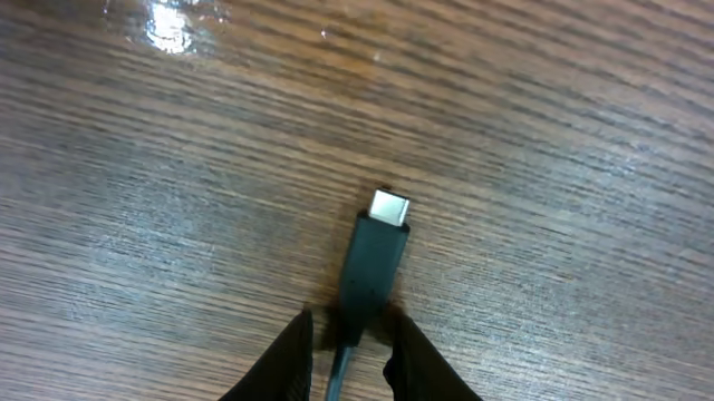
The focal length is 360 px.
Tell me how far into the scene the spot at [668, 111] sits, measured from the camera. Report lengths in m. 0.076 meters.
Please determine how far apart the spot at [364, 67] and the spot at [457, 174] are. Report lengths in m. 0.031 meters.
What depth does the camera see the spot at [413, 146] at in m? 0.078 meters.
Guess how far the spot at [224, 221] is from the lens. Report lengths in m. 0.084 meters.
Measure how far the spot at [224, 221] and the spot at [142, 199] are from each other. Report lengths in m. 0.019 meters.
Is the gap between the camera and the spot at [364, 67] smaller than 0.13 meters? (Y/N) Y.
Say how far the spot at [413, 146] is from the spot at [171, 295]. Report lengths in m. 0.070 meters.
